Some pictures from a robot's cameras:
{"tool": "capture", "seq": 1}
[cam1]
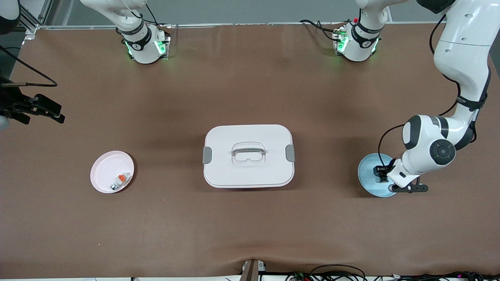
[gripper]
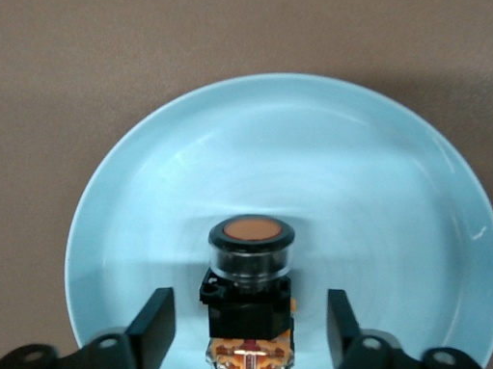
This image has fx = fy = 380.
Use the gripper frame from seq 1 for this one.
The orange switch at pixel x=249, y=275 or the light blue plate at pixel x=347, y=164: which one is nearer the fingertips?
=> the orange switch
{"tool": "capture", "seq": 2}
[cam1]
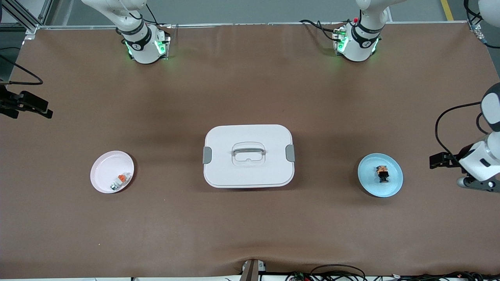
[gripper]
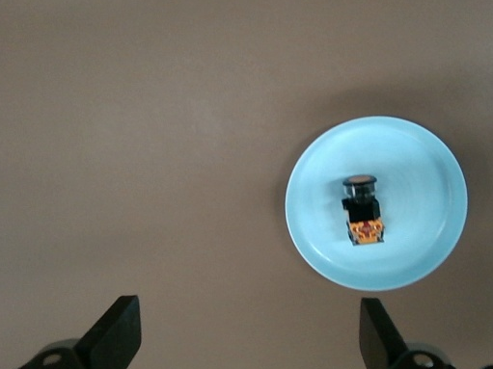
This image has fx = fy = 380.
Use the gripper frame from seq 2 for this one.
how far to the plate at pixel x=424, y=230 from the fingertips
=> 29.1 cm
